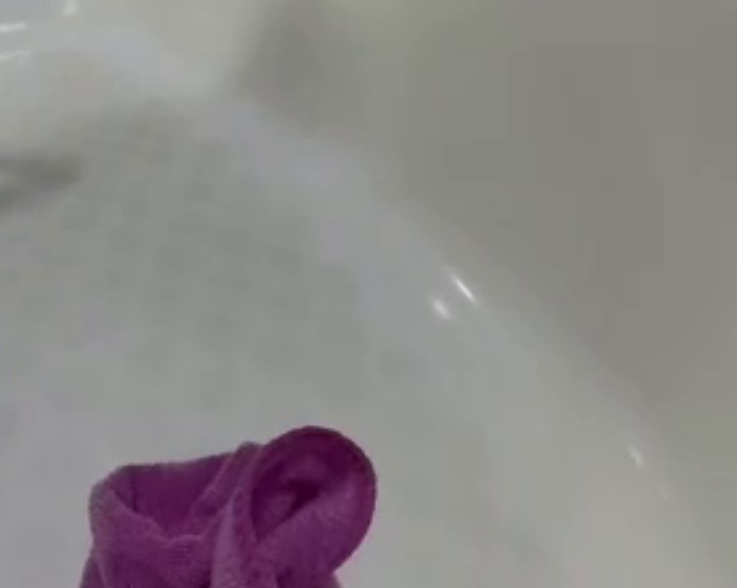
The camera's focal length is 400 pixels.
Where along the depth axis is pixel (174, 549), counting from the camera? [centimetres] 7.8
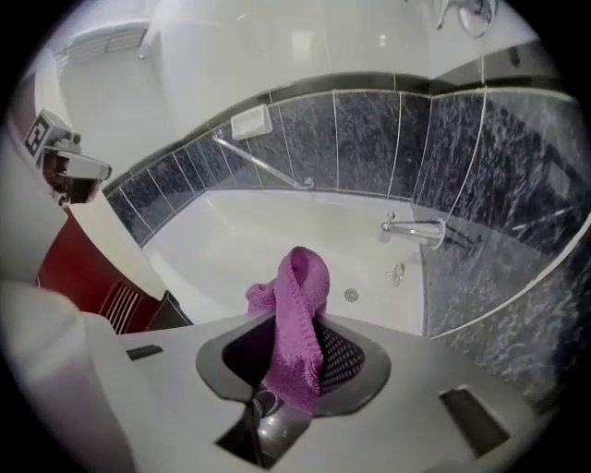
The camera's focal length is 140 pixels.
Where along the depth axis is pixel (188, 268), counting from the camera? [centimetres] 85.3
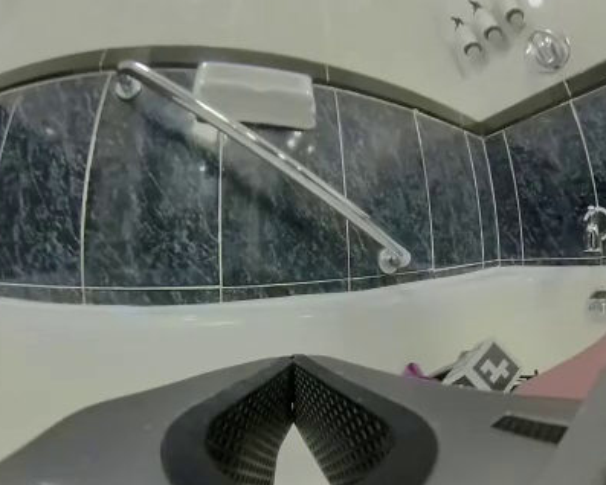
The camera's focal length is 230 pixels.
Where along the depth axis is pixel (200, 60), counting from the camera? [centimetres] 34.2
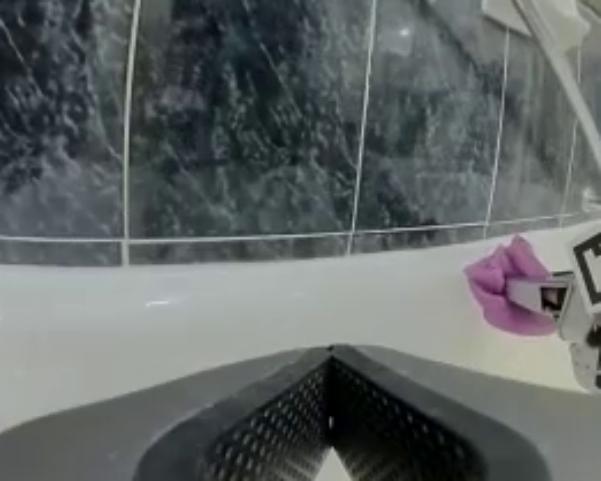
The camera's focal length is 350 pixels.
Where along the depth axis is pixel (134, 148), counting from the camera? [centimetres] 27.4
